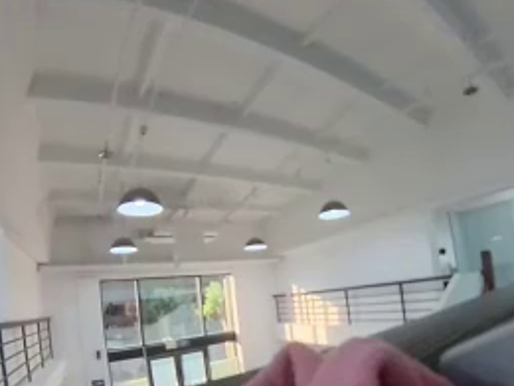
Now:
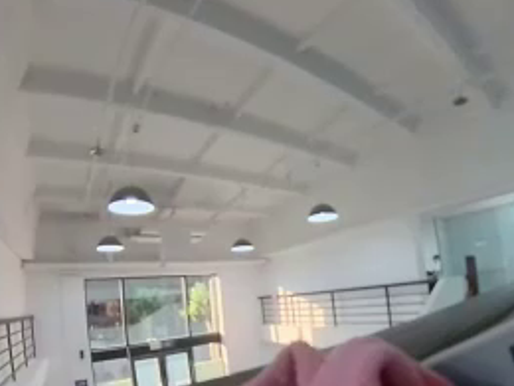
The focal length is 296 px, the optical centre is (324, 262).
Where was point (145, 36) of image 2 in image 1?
[147, 38]
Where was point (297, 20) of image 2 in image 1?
[299, 15]
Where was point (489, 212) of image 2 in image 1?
[505, 206]
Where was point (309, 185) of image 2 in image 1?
[320, 181]
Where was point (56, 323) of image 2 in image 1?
[73, 324]
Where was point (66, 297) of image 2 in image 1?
[82, 299]
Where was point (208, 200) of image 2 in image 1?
[220, 200]
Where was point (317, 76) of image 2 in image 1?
[322, 70]
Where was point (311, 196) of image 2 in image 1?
[322, 193]
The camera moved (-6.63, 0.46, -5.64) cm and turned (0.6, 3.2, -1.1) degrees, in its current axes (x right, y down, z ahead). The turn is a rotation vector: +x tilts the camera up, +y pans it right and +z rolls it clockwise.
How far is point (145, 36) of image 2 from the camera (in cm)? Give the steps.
Same point in image 1: (147, 38)
Lens distortion: too large to triangulate
Depth: about 237.5 cm
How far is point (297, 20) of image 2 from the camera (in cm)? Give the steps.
Same point in image 1: (299, 15)
Lens distortion: too large to triangulate
Depth: about 263.6 cm
